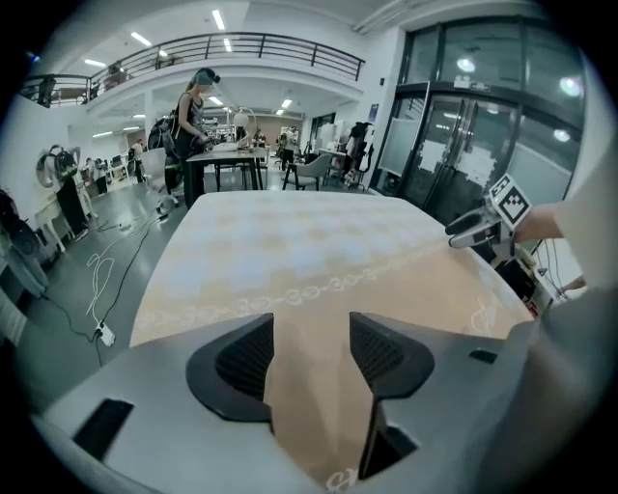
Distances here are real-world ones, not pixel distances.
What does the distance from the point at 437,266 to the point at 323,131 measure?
5301 mm

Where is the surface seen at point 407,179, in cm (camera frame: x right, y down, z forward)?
(194.1, -133.0, 249.8)

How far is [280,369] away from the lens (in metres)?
0.10

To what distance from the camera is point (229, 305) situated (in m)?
0.13

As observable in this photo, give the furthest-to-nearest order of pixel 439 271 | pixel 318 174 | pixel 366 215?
pixel 318 174, pixel 366 215, pixel 439 271

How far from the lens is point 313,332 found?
0.12m

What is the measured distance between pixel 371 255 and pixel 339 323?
13.0 centimetres

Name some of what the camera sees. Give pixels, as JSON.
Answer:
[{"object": "person", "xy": [189, 115]}]

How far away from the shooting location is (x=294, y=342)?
0.12 metres

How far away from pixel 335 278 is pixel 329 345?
0.265ft

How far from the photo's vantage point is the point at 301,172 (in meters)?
1.43

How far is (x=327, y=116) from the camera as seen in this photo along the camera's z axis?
4.36 metres

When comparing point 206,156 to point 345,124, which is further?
point 345,124

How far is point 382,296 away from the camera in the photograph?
16.6 centimetres

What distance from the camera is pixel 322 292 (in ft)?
0.52

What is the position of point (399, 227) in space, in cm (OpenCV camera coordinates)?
(21.3, -4.5, 32.5)

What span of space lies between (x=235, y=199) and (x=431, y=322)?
41.4cm

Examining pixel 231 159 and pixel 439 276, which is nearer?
pixel 439 276
